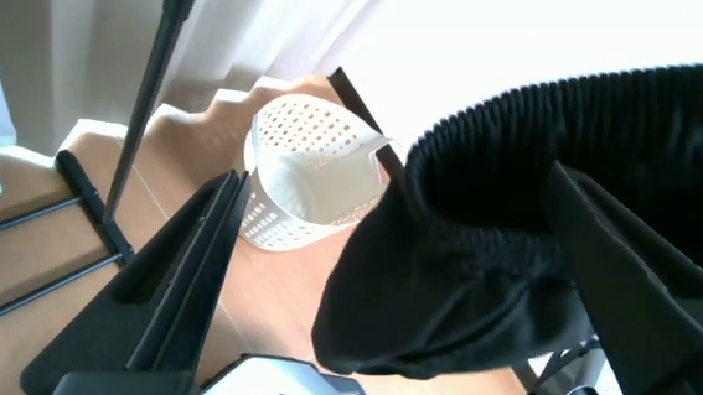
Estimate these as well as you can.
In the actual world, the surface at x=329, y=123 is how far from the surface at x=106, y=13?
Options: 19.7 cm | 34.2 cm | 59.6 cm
59.6 cm
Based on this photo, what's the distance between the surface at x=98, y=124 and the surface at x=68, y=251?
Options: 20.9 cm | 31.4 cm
31.4 cm
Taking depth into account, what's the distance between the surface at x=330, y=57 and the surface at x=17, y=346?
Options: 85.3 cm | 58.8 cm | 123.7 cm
123.7 cm
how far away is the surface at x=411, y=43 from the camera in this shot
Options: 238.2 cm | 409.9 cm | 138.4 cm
138.4 cm
